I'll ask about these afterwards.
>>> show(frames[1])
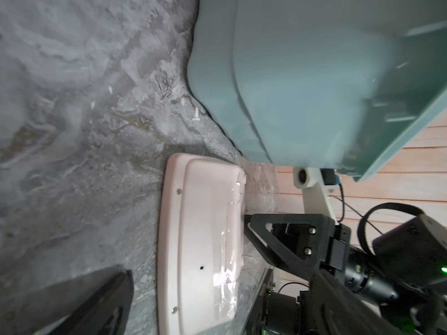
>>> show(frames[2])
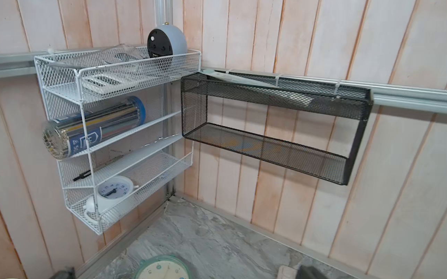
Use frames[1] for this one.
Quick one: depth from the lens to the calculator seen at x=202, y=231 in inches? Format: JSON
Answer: {"answer_in": 5.2}
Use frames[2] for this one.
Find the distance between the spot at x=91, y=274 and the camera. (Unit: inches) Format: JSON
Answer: {"answer_in": 18.5}
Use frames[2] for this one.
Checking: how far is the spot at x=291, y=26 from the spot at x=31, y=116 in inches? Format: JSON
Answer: {"answer_in": 20.6}
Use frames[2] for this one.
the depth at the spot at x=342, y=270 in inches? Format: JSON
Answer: {"answer_in": 21.8}
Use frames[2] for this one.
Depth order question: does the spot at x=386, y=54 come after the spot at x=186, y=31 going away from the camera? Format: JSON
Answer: {"answer": false}
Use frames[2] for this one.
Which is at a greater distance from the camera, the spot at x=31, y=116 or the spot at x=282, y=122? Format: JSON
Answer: {"answer": "spot at x=282, y=122"}
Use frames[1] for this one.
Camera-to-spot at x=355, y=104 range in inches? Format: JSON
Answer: {"answer_in": 4.3}
